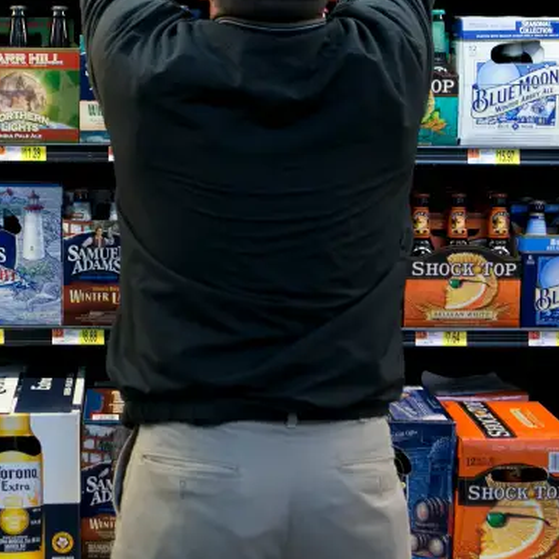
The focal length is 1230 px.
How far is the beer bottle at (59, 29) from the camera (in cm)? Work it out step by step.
Endpoints: (60, 5), (60, 47)
Physical size ≈ 11.6 cm
Apparent size = 47 - 5 = 42 px
Distance from the camera = focal length × physical size / apparent size = 1230 × 11.6 / 42 = 339.7 cm
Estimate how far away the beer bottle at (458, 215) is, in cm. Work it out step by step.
Endpoints: (457, 192), (457, 245)
Physical size ≈ 14.9 cm
Apparent size = 245 - 192 = 53 px
Distance from the camera = focal length × physical size / apparent size = 1230 × 14.9 / 53 = 345.8 cm
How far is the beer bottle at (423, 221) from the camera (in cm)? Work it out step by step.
Endpoints: (423, 193), (423, 257)
Physical size ≈ 17.9 cm
Apparent size = 257 - 193 = 64 px
Distance from the camera = focal length × physical size / apparent size = 1230 × 17.9 / 64 = 344.0 cm
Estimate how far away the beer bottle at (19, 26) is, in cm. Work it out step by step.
Endpoints: (18, 4), (18, 47)
Physical size ≈ 11.7 cm
Apparent size = 47 - 4 = 43 px
Distance from the camera = focal length × physical size / apparent size = 1230 × 11.7 / 43 = 334.7 cm
